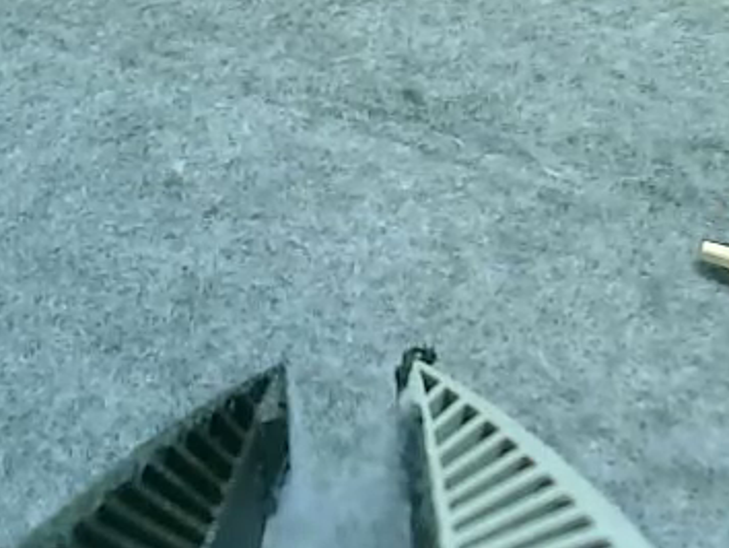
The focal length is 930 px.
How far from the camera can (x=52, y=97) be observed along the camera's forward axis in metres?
0.256

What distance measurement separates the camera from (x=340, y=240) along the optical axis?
21.6 centimetres

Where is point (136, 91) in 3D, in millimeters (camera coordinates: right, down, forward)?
(-62, -50, 251)

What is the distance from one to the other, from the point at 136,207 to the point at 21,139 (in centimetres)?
4.5

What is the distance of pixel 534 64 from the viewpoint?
23.2 cm

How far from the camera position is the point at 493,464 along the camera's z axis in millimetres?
117

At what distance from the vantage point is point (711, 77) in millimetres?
221

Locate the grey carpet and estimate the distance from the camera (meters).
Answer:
(184,56), 0.255 meters

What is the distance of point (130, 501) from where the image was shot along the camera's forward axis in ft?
0.358

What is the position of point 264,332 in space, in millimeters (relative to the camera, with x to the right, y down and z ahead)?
(-22, 13, 207)

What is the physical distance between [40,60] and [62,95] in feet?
0.057

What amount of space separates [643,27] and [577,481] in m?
0.155

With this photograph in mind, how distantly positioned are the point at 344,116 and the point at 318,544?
0.349 ft

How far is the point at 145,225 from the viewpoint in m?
0.227

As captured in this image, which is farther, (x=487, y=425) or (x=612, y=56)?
(x=612, y=56)

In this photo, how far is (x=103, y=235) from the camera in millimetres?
228

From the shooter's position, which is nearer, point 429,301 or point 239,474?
point 239,474

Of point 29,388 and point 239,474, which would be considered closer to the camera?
point 239,474
